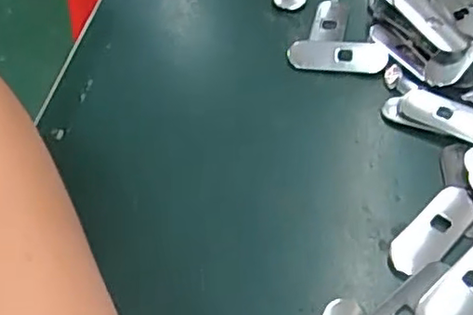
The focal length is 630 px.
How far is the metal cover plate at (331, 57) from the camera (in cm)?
33.1
